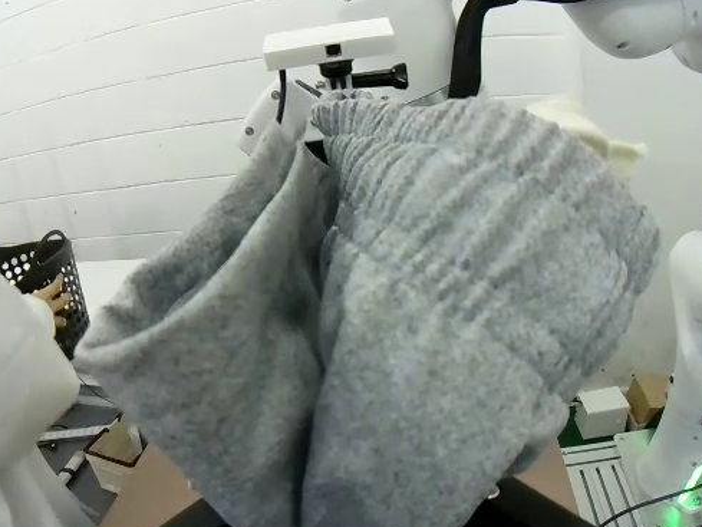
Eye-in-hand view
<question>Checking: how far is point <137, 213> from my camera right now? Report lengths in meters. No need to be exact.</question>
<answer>About 1.78 m.</answer>
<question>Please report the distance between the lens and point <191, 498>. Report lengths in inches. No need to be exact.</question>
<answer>About 23 in.</answer>
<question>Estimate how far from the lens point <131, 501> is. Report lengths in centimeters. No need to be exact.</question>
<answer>About 59 cm.</answer>
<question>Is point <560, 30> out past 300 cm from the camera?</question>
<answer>No.</answer>
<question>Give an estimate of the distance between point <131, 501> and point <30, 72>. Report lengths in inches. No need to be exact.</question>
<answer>About 69 in.</answer>
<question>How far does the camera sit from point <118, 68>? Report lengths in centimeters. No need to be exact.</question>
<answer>About 162 cm.</answer>
